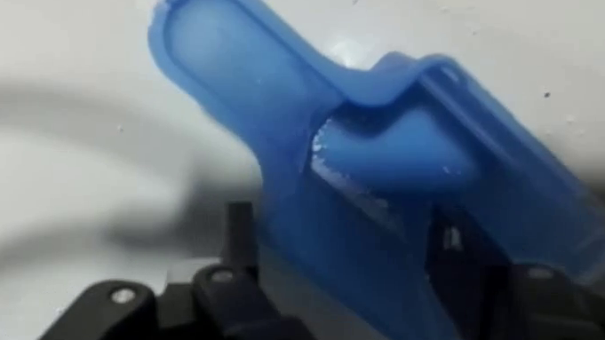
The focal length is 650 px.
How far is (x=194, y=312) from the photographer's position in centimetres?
12.1

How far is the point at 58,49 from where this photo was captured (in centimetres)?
17.6

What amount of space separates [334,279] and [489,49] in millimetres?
79

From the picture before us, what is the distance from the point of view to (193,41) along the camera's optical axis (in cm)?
17.5

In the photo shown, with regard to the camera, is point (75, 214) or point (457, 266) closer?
point (457, 266)

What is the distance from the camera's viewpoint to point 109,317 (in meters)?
0.108

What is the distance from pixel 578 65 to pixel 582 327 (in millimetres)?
114

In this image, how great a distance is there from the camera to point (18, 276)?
0.207 m

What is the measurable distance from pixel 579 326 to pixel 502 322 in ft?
0.082

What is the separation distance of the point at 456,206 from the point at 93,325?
0.094 metres

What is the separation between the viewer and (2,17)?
0.170 m

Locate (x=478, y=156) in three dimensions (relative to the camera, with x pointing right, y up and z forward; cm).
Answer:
(4.7, 0.4, 18.2)

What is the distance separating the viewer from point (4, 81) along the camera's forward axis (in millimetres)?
177

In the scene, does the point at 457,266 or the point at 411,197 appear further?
the point at 411,197

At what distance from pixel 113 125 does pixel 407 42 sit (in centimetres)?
8.8

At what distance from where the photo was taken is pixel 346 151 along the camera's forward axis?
0.181 m

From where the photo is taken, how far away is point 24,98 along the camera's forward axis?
0.181 metres

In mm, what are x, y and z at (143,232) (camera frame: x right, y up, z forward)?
(-51, -20, 205)

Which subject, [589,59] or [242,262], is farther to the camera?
[589,59]

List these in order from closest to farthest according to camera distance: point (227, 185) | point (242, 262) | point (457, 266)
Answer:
point (242, 262) → point (457, 266) → point (227, 185)

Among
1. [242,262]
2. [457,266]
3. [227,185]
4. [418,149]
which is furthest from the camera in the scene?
[227,185]

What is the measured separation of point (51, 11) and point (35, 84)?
22 mm

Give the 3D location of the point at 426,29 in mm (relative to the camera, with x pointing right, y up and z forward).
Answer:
(34, 40, 188)
